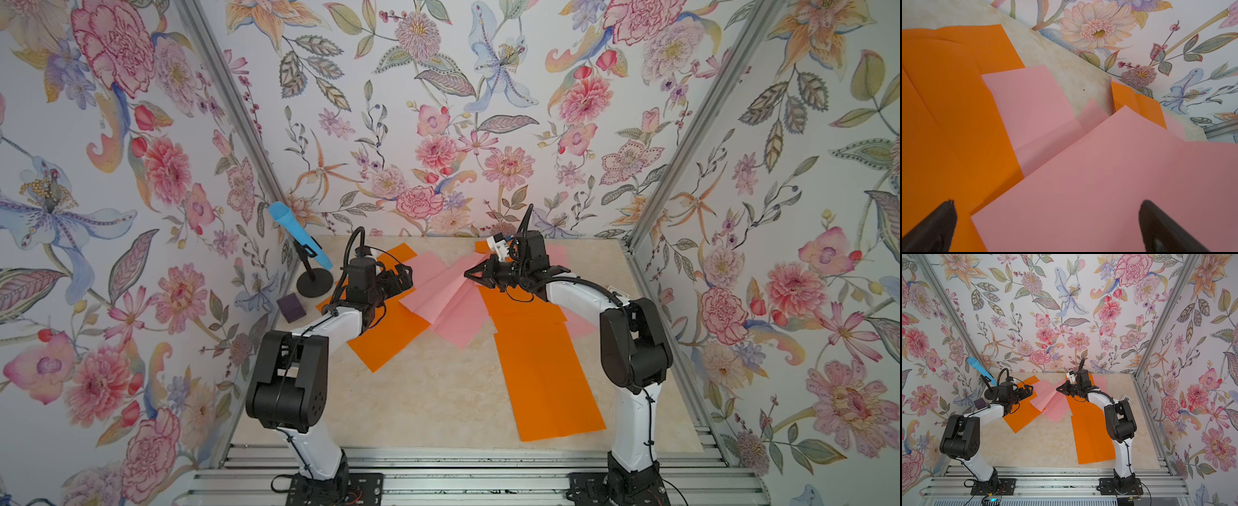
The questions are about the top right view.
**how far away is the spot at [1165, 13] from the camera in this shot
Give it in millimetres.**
Approx. 332 mm.

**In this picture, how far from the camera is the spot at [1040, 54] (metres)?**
Approx. 0.326 m.

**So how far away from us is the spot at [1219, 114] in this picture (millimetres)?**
Approx. 685 mm.

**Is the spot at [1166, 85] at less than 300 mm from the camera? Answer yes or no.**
No.

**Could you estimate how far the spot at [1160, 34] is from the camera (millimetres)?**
Approx. 372 mm.

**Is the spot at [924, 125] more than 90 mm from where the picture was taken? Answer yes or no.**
Yes.

